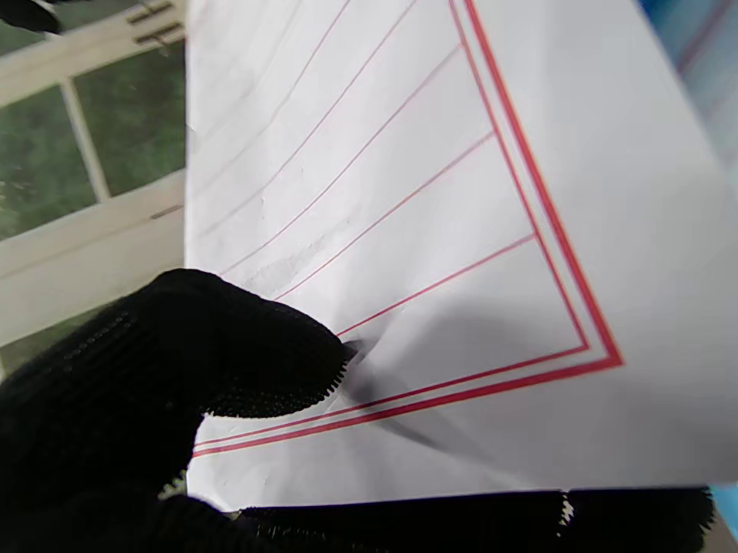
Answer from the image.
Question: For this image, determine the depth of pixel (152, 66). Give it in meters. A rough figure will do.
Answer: 0.60

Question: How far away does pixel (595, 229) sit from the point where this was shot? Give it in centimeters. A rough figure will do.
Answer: 8

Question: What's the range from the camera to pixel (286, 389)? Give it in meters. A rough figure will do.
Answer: 0.08

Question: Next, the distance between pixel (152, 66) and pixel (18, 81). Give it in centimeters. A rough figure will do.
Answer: 19

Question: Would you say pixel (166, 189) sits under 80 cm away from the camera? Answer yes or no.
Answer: yes

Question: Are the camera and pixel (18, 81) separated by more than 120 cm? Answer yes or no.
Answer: no

